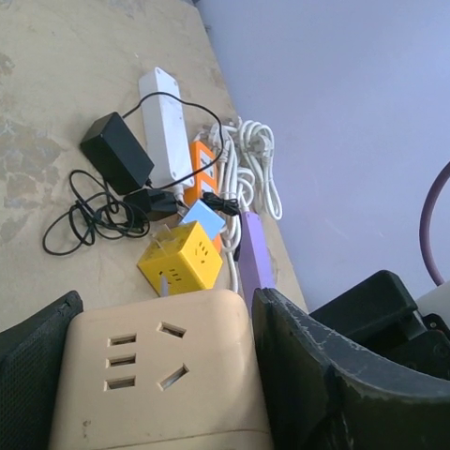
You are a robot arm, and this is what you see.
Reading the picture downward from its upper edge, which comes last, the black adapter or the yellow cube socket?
the yellow cube socket
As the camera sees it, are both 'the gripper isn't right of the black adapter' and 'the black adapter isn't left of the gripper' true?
no
